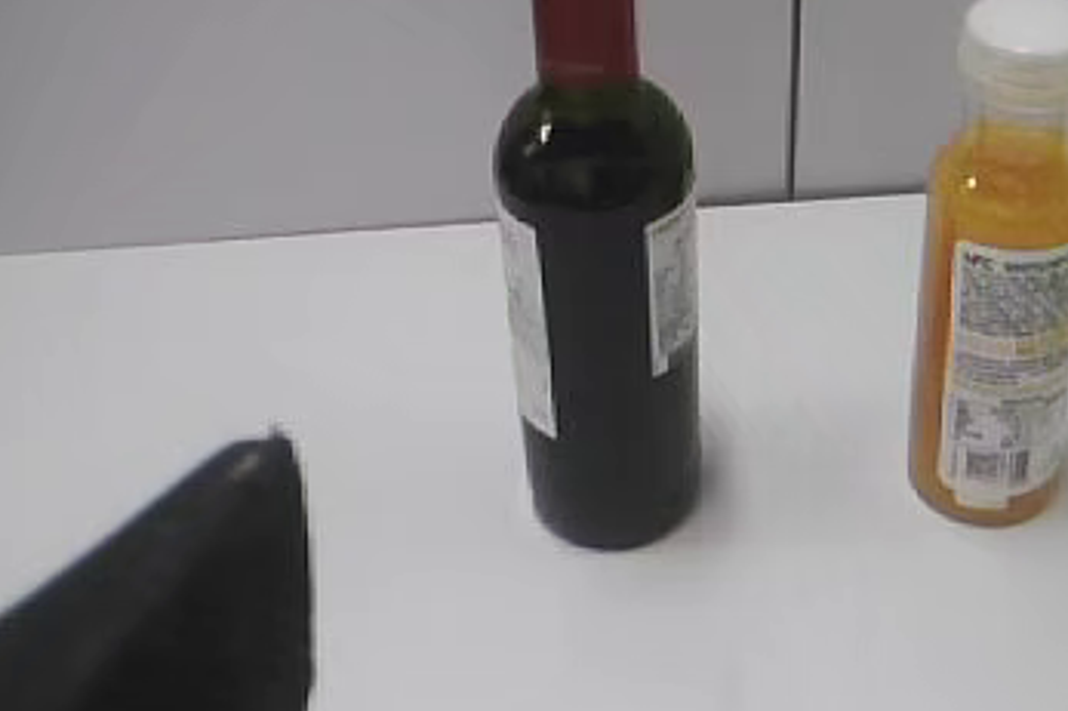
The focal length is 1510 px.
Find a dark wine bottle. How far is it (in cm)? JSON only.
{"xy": [595, 155], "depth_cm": 40.7}
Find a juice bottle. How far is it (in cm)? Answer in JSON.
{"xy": [1014, 192], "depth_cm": 42.4}
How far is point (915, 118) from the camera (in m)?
0.64
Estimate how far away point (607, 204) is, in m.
0.41
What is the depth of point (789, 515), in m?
0.50
